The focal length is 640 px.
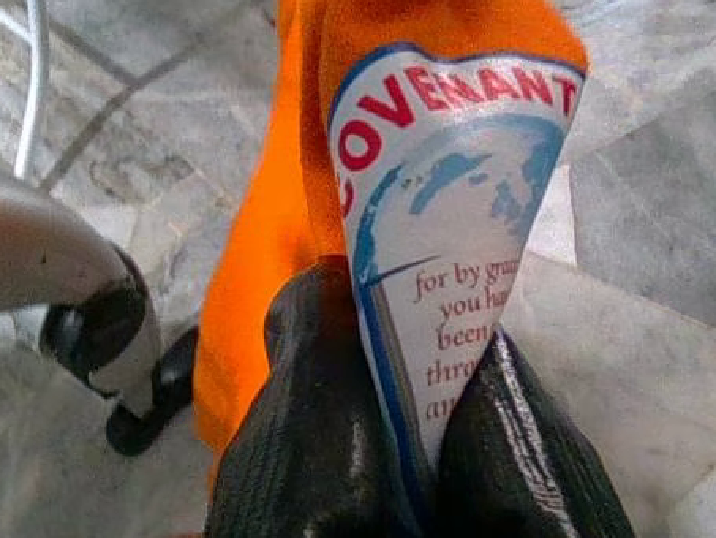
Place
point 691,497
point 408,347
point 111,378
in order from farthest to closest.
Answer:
1. point 691,497
2. point 111,378
3. point 408,347

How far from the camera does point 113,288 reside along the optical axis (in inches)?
18.00

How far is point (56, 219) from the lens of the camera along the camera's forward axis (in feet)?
1.238

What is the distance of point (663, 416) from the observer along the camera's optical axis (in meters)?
0.797

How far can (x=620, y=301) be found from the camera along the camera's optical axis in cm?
86.0

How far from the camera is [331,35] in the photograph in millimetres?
71

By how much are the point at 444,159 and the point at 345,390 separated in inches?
0.95

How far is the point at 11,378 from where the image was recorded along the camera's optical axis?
0.817 meters

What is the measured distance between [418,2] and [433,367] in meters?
0.039

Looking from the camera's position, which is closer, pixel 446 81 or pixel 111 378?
pixel 446 81

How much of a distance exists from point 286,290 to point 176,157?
3.064ft

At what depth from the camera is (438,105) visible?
63mm

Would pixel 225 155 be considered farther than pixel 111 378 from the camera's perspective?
Yes

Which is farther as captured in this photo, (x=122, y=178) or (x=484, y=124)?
(x=122, y=178)

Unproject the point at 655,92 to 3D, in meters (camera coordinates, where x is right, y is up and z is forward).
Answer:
(0.454, 0.269, 1.001)

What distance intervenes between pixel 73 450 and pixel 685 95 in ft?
3.288

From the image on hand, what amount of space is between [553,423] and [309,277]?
0.033 meters

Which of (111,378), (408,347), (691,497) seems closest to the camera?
(408,347)

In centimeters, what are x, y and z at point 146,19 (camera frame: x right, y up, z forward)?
(-36.0, 42.2, 108.8)

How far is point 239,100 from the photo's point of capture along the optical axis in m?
1.004

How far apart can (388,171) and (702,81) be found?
1.116m

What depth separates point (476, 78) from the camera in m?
0.065

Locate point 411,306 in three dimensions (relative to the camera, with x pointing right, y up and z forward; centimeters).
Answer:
(0.5, -0.4, 6.1)
